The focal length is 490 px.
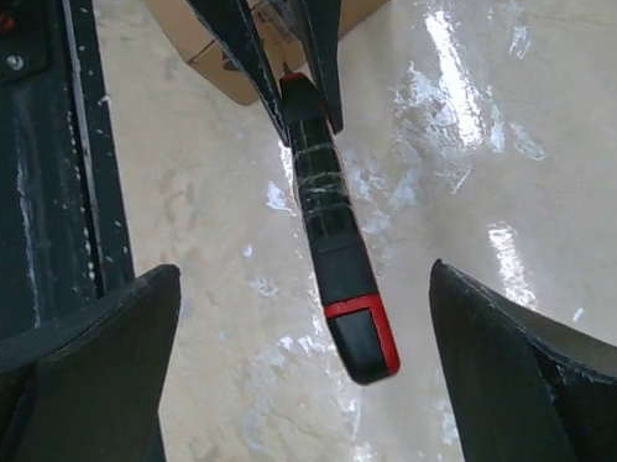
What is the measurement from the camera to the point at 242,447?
0.376 meters

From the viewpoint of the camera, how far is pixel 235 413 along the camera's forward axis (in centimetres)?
38.0

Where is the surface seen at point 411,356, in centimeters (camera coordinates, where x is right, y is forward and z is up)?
(7.2, 34.4, -8.8)

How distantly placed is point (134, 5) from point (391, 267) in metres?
0.340

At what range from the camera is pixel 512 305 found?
4.32 inches

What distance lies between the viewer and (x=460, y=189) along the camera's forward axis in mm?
343

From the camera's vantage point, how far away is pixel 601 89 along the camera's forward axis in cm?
32.1

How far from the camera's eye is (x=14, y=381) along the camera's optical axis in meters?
0.068

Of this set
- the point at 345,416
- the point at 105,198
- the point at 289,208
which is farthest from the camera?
the point at 105,198

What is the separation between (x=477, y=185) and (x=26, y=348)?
0.310 meters

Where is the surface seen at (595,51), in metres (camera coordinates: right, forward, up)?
(0.195, 0.324, 0.122)

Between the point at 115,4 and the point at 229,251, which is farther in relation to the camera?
the point at 115,4

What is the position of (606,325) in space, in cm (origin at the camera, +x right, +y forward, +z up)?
(19.0, 30.9, -6.0)

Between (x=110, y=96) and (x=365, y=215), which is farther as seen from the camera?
(x=110, y=96)

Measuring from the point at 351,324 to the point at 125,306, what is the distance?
0.069 metres

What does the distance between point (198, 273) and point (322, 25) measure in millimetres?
264

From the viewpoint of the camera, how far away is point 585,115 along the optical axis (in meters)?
0.323

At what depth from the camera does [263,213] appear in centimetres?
38.8

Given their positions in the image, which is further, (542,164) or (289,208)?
(289,208)

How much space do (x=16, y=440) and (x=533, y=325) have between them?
91 millimetres

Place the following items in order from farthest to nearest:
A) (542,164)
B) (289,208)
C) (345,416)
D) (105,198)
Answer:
(105,198), (289,208), (345,416), (542,164)

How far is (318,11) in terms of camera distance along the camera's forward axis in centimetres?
17.7

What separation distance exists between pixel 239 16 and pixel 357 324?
0.115m
